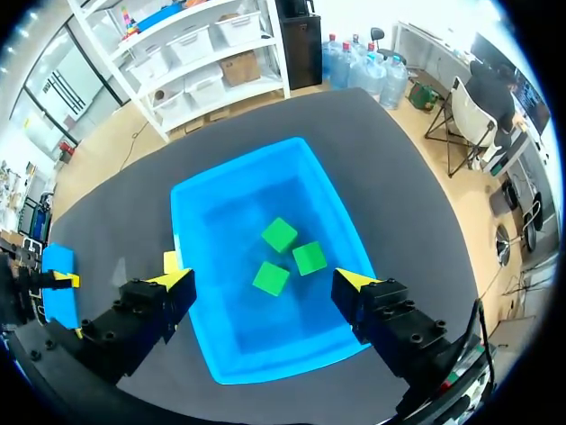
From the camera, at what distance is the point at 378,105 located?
0.31m

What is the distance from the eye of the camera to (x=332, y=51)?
105.5cm

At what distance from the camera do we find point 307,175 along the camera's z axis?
0.741 ft

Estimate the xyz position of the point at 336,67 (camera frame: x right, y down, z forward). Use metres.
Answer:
(0.444, -1.136, 1.146)

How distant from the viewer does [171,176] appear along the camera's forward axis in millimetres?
303

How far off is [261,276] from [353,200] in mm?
155

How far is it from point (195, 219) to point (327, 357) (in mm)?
224

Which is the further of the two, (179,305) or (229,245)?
(229,245)

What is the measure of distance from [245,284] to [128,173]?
1.242 ft

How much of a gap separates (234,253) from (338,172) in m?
0.18

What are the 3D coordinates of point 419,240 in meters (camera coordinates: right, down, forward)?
(0.192, 0.041, 0.214)

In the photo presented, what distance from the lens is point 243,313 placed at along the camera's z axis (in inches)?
8.10

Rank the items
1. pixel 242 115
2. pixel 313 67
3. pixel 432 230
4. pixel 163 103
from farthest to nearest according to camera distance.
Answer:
pixel 313 67 → pixel 163 103 → pixel 242 115 → pixel 432 230

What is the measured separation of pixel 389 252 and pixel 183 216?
0.26 meters

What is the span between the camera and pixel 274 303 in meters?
0.21

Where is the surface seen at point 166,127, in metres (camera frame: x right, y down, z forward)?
(-0.959, -0.701, 1.241)

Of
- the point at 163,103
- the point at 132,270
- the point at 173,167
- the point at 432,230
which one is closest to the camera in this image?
the point at 432,230

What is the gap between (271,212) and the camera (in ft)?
0.82

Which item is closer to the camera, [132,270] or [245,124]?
[132,270]

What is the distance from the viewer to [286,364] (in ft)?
0.45

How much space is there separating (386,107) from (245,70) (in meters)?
1.15

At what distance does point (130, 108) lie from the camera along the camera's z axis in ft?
6.10

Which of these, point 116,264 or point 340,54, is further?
point 340,54
